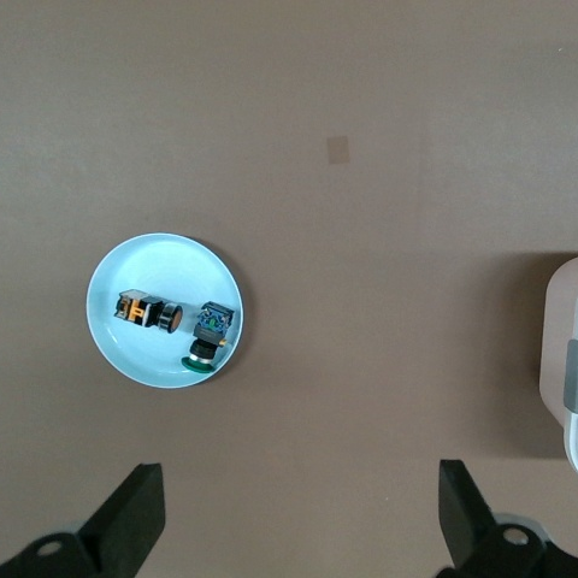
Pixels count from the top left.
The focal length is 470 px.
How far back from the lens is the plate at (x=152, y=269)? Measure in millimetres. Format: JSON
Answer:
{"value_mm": 553}
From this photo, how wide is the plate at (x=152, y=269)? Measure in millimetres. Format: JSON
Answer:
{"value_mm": 185}
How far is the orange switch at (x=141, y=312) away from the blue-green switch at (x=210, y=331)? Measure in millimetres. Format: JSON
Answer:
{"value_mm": 79}
